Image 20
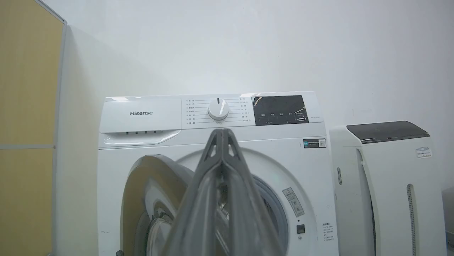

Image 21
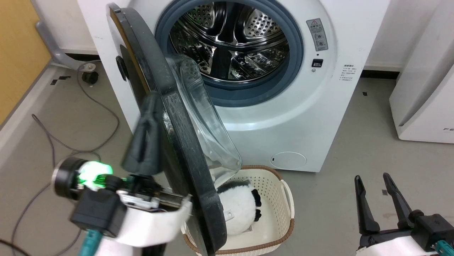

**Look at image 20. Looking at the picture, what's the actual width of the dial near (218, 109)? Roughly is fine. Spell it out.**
Fifty-seven millimetres

